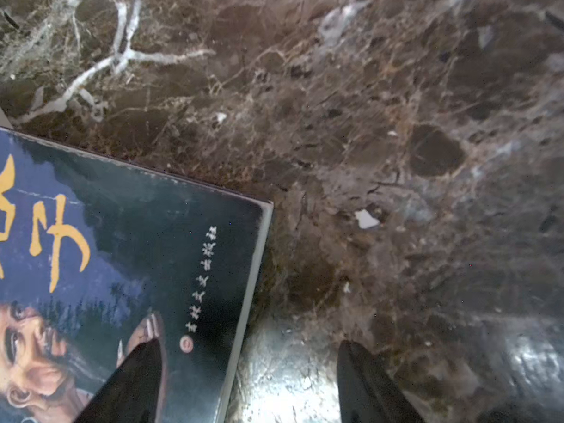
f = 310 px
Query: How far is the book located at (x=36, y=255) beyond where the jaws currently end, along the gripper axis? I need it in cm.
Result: 4.5 cm.
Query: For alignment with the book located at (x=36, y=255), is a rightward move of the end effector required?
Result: No.
